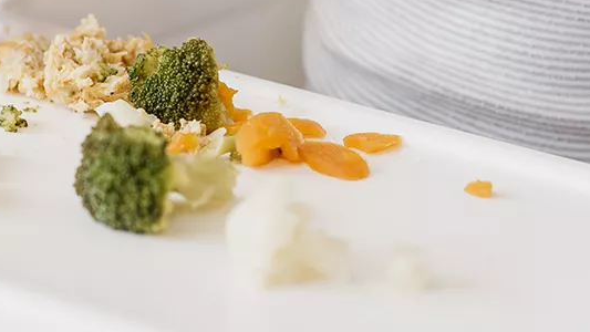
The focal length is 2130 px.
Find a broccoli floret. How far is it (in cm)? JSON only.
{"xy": [144, 178], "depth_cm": 86.4}
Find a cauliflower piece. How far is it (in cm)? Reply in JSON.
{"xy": [282, 240], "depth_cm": 83.4}
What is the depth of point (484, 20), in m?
1.239
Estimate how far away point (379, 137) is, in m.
0.977
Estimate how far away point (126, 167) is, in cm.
86.3
